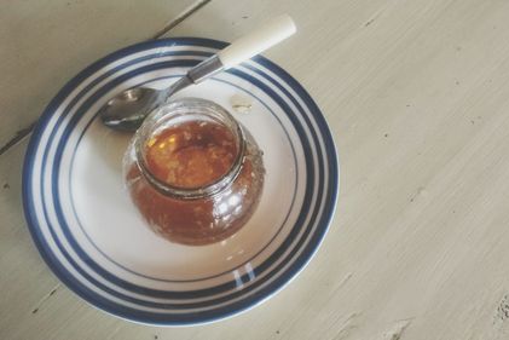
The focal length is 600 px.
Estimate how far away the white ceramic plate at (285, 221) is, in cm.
49.8
